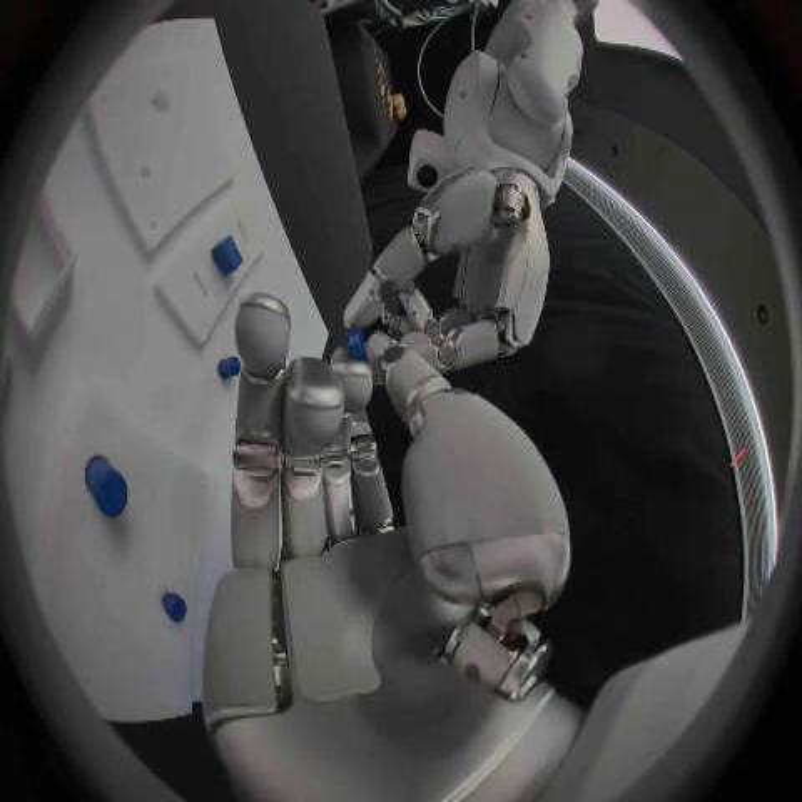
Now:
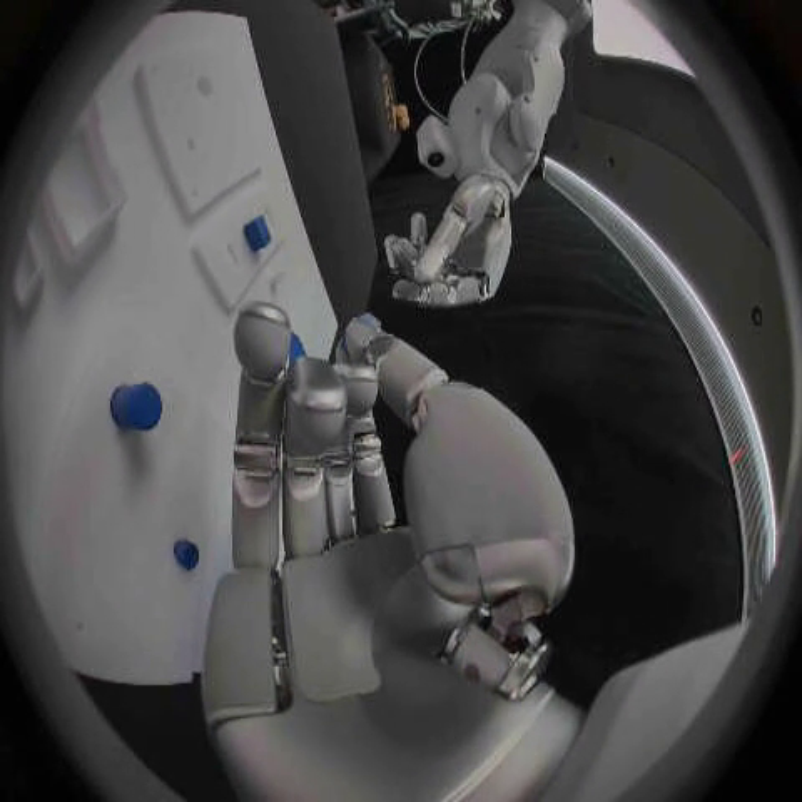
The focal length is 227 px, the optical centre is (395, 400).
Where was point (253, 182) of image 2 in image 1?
[222, 195]
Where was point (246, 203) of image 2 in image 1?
[215, 221]
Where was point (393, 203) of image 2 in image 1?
[390, 194]
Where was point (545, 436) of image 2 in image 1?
[547, 436]
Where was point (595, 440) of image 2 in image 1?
[598, 439]
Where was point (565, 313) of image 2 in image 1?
[567, 306]
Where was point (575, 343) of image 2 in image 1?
[578, 337]
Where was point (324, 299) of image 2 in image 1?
[312, 309]
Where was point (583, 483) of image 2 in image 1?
[586, 484]
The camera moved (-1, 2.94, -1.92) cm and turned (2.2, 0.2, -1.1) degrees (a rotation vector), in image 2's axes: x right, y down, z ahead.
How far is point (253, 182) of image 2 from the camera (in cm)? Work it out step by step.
In image 1: (222, 195)
Lens distortion: too large to triangulate
Estimated depth ≈ 15.9 cm
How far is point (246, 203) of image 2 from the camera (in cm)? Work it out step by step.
In image 1: (215, 221)
Lens distortion: too large to triangulate
Estimated depth ≈ 15.5 cm
